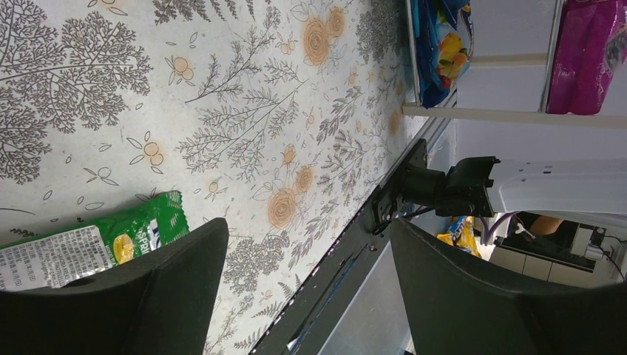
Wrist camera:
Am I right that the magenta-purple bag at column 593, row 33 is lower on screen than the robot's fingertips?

no

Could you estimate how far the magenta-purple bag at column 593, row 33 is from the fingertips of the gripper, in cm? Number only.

37.4

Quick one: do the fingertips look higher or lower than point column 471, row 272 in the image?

higher

